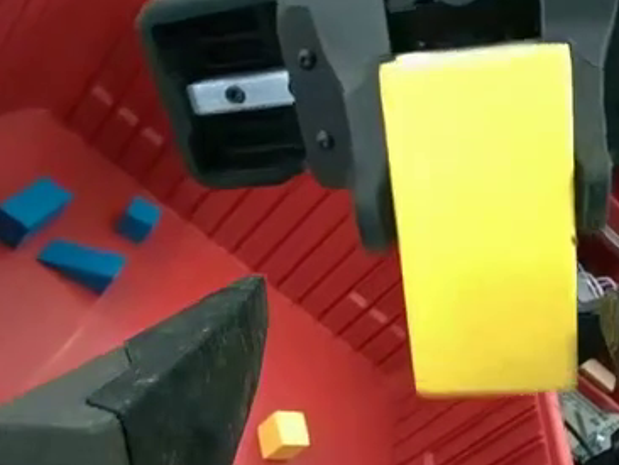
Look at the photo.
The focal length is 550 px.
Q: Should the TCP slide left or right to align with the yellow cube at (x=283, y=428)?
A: Left, that's it.
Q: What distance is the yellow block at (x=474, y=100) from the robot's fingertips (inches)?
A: Roughly 1.6 inches.
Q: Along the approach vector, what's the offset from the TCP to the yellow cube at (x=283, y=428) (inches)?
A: 11.1 inches more.
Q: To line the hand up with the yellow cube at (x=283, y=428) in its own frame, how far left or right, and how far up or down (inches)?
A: It's 3.7 inches to the left and 11.3 inches down.
